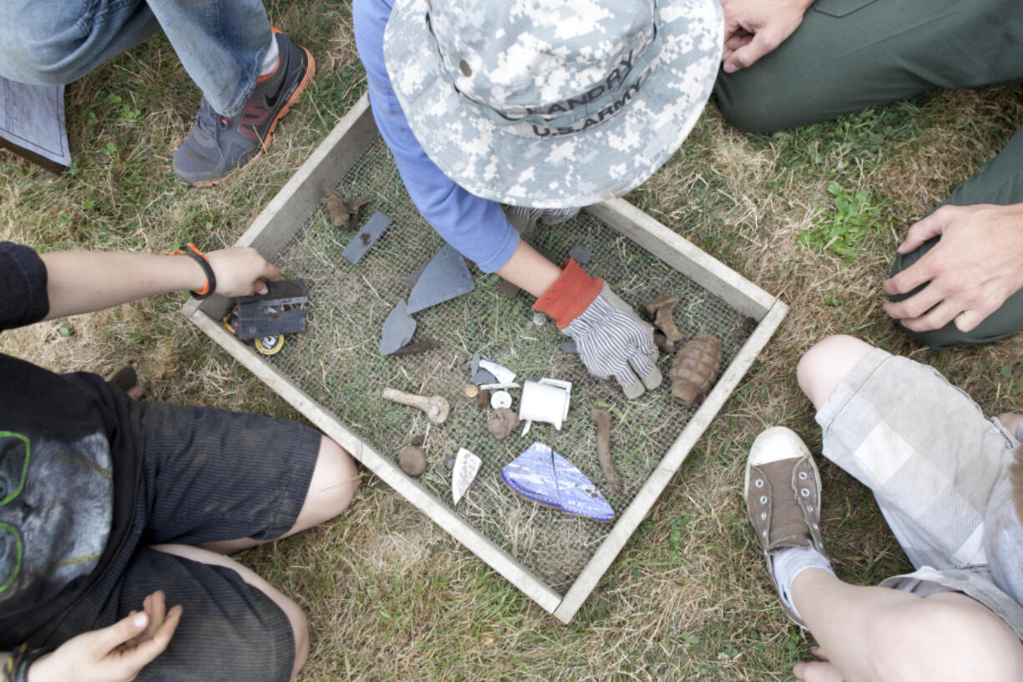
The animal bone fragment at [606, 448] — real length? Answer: 10.3 cm
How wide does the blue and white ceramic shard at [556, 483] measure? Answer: 6.1 cm
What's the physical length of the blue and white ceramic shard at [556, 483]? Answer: 13.9 cm
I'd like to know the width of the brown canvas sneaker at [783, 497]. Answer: 8.5 cm
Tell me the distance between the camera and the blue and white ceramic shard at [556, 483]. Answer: 89.6 cm
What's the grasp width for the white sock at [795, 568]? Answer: 7.0 cm
